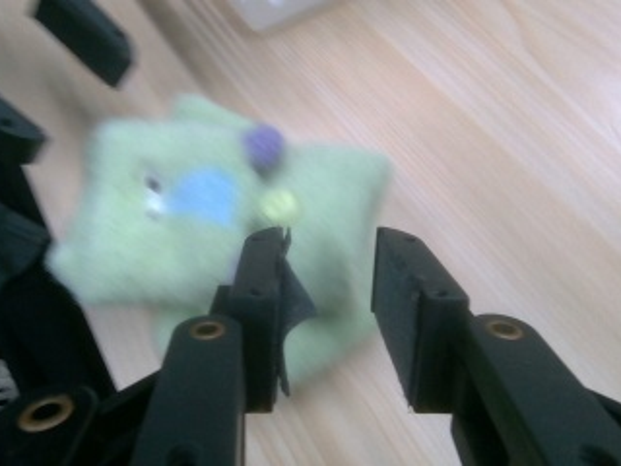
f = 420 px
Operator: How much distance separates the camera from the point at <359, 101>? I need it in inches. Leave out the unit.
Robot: 8.1
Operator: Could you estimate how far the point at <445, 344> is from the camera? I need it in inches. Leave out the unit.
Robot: 3.0
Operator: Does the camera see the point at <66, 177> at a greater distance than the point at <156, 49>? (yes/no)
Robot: No.
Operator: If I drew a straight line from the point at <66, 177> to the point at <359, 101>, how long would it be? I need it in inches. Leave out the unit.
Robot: 5.7
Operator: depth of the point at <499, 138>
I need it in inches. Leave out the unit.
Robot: 7.7
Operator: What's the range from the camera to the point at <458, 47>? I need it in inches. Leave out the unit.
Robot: 8.6
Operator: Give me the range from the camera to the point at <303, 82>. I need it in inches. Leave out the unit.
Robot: 8.3
